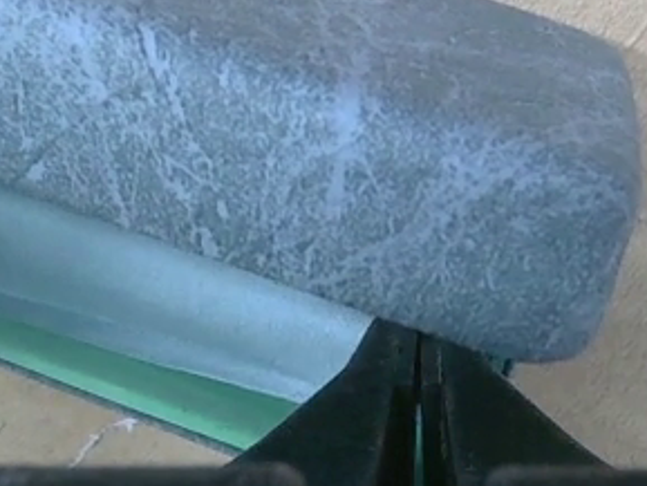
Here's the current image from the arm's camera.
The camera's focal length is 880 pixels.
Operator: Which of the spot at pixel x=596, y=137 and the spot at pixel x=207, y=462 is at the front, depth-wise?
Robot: spot at pixel x=596, y=137
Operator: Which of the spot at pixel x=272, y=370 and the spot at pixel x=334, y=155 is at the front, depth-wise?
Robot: spot at pixel x=334, y=155
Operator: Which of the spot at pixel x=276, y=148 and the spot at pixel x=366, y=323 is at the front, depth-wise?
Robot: spot at pixel x=276, y=148
